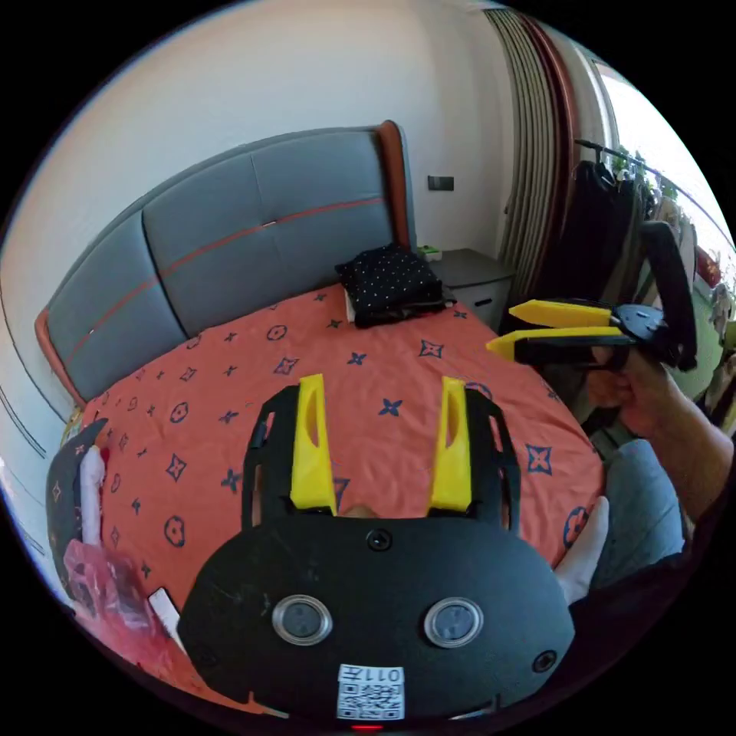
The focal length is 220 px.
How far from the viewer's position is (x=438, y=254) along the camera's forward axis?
3.703 feet

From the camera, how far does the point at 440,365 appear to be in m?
0.563

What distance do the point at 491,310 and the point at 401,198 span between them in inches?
31.13

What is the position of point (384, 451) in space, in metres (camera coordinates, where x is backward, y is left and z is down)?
(-0.425, -0.024, 0.162)

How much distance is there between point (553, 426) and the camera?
1.300ft

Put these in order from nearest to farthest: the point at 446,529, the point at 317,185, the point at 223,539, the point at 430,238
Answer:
the point at 446,529
the point at 223,539
the point at 317,185
the point at 430,238

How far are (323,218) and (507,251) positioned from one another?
4.654 ft

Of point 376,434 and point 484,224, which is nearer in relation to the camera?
point 376,434

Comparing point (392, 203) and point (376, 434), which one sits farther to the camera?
point (392, 203)

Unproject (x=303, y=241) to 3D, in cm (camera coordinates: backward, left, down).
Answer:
(-77.7, 29.0, -55.4)

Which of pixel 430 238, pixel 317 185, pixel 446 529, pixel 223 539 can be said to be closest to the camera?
pixel 446 529

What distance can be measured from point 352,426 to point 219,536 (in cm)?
39.1

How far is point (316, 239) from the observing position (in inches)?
31.16

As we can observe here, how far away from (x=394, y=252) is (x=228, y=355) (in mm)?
770

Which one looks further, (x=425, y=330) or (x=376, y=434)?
(x=425, y=330)

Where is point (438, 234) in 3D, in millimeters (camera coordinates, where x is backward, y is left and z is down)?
(-1176, -418, -886)

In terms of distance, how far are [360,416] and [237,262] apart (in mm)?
804

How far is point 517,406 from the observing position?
0.446 meters

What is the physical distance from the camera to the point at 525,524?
281mm

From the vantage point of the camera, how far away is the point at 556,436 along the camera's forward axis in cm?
38.0

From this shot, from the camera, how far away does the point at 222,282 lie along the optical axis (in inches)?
28.90

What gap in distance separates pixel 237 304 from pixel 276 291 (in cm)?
18.9

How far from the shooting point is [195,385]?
1.954ft
